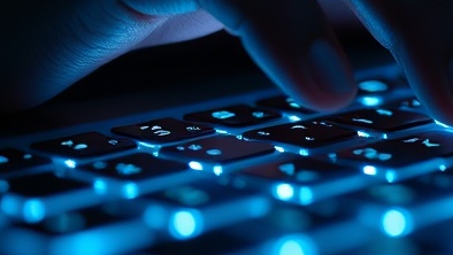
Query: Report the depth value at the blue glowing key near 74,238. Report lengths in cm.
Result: 18.3
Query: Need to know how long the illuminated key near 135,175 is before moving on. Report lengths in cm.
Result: 1.6
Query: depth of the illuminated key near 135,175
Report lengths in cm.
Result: 20.8
